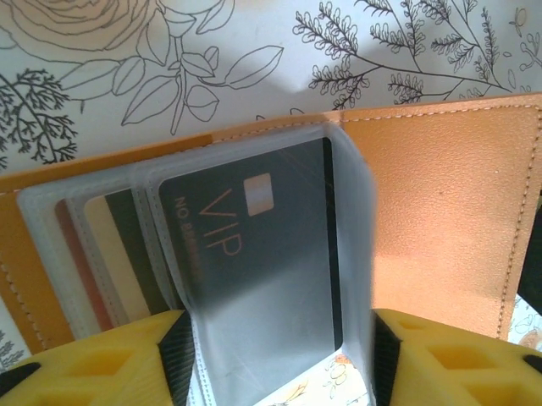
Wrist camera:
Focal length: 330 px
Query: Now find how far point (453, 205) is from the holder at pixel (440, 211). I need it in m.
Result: 0.004 m
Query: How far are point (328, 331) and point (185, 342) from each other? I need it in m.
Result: 0.056 m
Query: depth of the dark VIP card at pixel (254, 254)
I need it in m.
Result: 0.097 m
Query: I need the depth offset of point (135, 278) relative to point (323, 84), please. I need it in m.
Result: -0.023 m
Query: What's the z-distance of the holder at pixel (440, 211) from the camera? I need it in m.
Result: 0.105 m
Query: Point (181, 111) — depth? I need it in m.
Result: 0.090 m
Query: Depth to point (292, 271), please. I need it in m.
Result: 0.106 m
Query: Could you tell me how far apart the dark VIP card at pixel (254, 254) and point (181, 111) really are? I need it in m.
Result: 0.045 m
